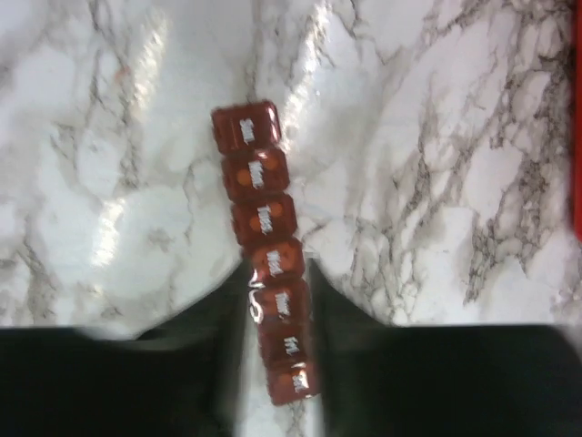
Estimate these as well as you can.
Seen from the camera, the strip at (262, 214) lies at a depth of 22 cm.
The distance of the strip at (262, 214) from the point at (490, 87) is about 19 cm.
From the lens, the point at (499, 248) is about 28 cm away.
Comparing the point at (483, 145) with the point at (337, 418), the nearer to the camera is the point at (337, 418).
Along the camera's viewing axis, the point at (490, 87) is 26 cm out.
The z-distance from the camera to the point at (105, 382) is 4 cm.
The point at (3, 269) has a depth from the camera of 23 cm.
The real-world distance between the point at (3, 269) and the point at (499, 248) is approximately 35 cm.
